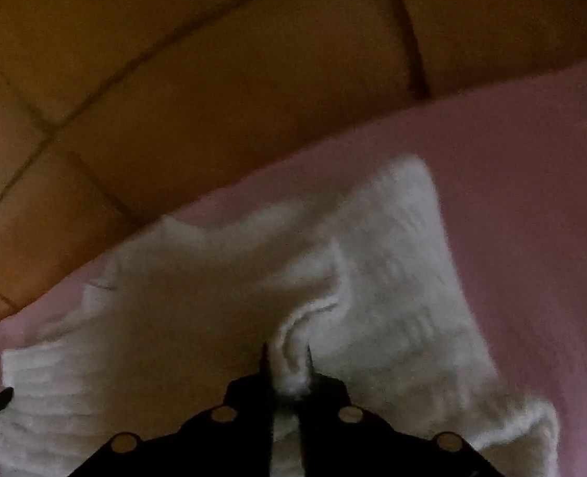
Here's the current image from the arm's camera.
<question>If I'm looking through this camera, how far away is pixel 376,87 in metres? Digits only.</question>
<answer>0.299</answer>
<question>How far away does pixel 296,318 sit from the point where this was shot in metres? Digits only.</question>
<answer>0.134</answer>
<question>How far is pixel 136,392 from where the picture was taken in metres? Digits only.</question>
<answer>0.159</answer>
